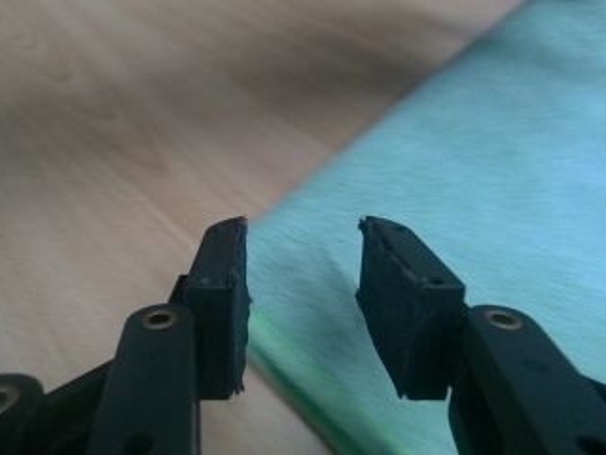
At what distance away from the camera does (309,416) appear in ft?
0.35

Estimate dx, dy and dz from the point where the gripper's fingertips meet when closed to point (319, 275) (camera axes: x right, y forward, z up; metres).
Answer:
(0.005, 0.015, -0.008)

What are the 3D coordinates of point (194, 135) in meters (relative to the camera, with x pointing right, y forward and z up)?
(-0.045, 0.165, 0.038)

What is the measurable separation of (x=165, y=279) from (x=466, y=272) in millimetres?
95

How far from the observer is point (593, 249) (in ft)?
0.47

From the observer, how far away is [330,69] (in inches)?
7.73

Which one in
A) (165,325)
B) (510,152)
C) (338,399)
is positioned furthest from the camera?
(510,152)

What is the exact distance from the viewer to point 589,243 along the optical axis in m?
0.14

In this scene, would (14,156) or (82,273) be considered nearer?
(82,273)

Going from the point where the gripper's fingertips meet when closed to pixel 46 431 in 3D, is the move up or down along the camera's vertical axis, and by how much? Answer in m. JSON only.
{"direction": "down", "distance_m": 0.021}

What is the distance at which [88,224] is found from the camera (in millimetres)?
136

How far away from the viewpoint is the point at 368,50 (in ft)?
0.68

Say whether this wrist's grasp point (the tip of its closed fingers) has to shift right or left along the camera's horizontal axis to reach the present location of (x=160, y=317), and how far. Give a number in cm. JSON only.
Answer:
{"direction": "left", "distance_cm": 2.3}

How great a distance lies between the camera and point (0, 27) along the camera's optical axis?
0.21 m

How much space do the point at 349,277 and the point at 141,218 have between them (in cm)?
7.5

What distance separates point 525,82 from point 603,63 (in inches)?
1.69

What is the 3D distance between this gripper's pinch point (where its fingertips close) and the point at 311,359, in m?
0.03

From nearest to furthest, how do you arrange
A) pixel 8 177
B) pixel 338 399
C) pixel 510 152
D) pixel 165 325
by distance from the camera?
pixel 165 325 < pixel 338 399 < pixel 8 177 < pixel 510 152

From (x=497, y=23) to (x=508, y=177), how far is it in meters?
0.12

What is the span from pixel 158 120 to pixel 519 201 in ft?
0.47

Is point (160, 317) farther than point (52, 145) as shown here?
No

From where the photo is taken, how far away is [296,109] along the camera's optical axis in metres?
0.18

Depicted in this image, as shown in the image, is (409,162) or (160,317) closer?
(160,317)

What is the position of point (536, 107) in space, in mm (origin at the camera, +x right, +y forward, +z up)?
(100, 184, 52)

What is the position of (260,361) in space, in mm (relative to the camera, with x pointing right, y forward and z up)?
(-12, 113, -37)

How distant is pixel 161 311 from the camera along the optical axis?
0.07 meters

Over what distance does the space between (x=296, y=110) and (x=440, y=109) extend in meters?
0.06
